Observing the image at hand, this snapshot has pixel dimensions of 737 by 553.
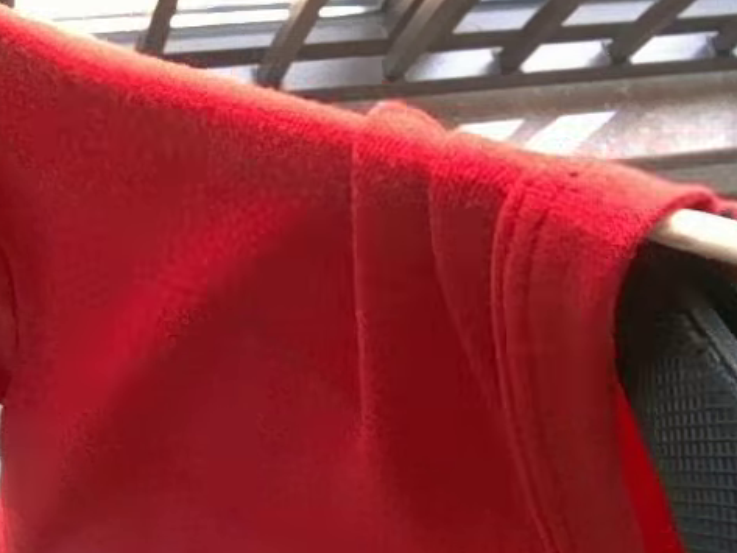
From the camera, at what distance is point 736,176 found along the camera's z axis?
53.72 inches

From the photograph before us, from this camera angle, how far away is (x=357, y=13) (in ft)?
3.57

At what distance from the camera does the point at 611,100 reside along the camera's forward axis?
121.3 cm

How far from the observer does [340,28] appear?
1.08 m

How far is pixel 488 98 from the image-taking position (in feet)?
3.70

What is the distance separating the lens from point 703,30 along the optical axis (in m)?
1.21

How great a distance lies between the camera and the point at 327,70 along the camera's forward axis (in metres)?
1.06
